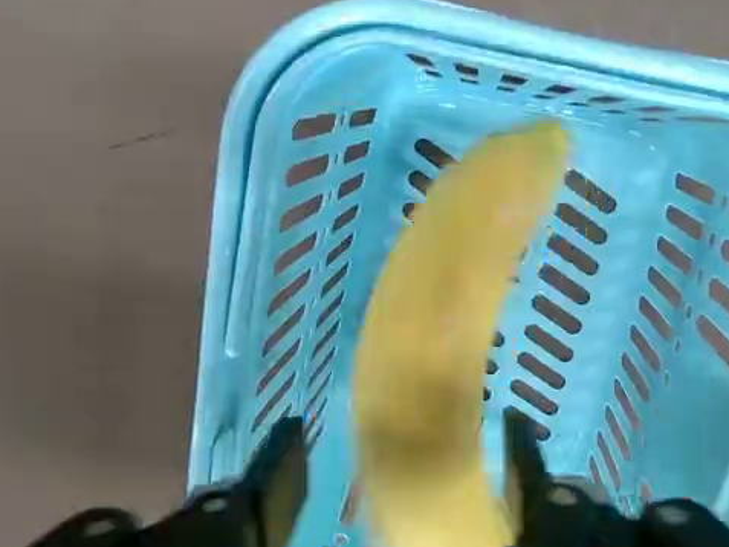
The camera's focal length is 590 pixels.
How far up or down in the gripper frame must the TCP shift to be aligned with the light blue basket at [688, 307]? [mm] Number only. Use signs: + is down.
-8
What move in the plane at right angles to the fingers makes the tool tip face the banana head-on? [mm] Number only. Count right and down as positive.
(9, 27)
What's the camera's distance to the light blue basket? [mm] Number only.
260
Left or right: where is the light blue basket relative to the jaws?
right
